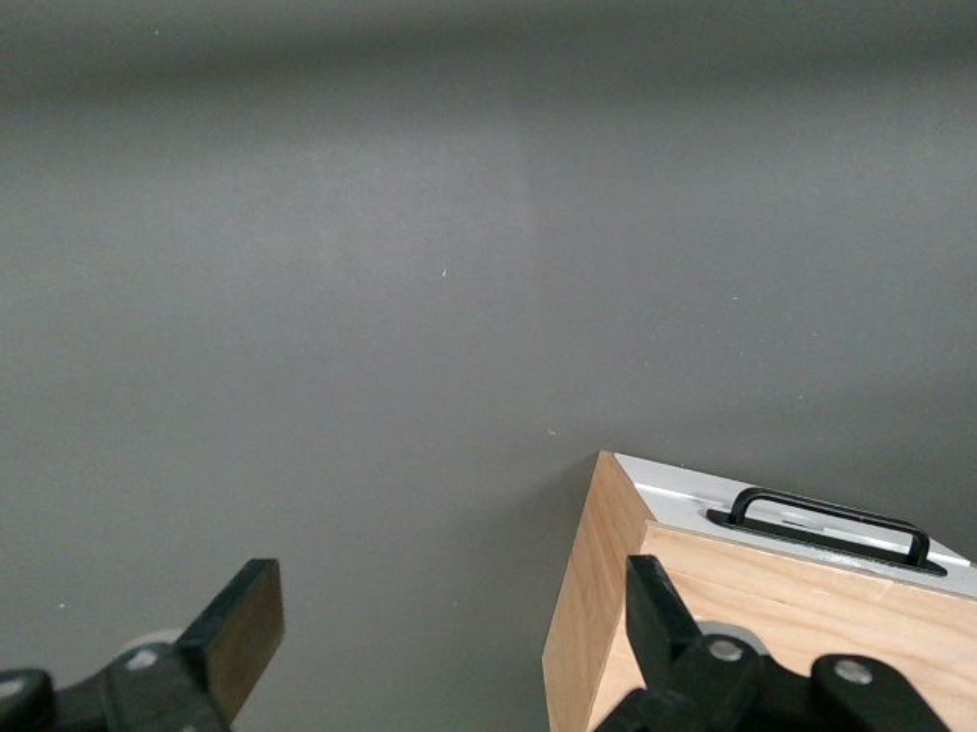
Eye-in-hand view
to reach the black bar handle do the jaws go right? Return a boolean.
true

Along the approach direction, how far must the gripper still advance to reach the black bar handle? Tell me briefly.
Roughly 0.320 m.

